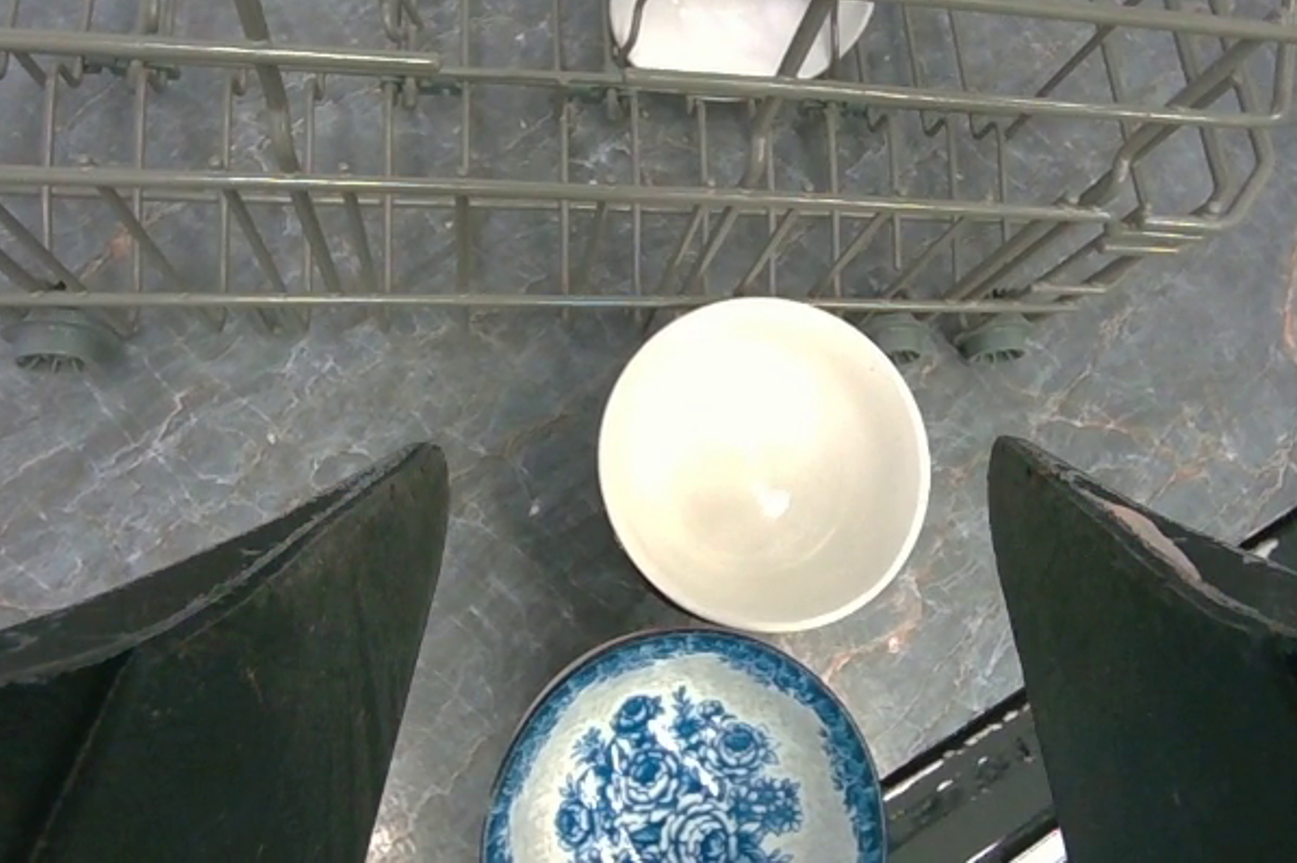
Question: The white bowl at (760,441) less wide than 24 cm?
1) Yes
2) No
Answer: 1

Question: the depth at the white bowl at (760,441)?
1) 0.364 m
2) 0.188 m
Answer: 1

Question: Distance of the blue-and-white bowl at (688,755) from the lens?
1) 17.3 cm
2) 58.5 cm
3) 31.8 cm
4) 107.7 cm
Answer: 3

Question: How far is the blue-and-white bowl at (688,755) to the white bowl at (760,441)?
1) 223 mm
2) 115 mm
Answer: 2

